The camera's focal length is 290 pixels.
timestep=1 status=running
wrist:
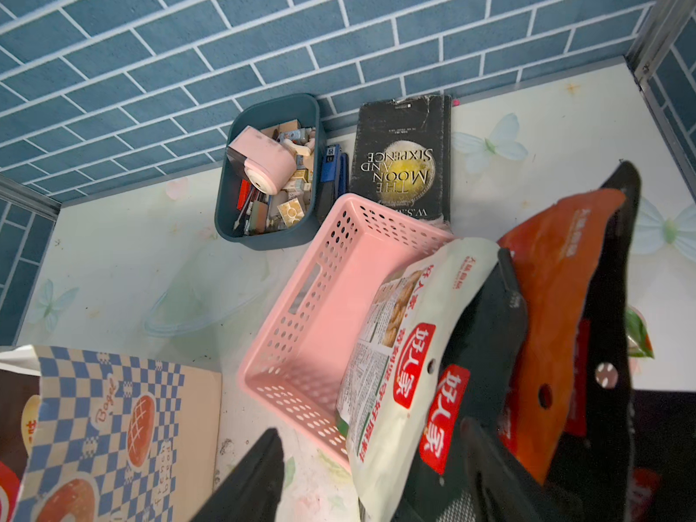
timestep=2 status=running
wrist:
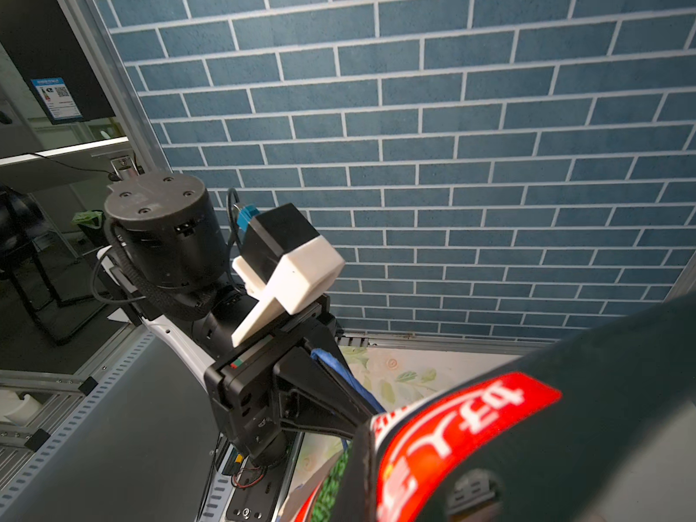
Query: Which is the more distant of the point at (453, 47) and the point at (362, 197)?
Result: The farther one is the point at (362, 197).
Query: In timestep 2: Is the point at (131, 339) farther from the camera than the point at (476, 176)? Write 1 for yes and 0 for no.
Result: 1
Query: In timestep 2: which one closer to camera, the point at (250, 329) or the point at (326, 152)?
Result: The point at (250, 329) is in front.
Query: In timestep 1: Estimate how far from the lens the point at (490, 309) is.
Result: It's 154 millimetres away.
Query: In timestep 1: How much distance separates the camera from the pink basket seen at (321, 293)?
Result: Somewhere near 418 millimetres.
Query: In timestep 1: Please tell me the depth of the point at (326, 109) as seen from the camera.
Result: Roughly 532 millimetres.
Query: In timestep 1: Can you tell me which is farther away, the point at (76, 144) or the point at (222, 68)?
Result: Farther: the point at (76, 144)
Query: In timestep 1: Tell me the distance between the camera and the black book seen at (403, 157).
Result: I'd say 458 millimetres.
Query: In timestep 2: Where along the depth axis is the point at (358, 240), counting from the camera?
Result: 615 millimetres from the camera.
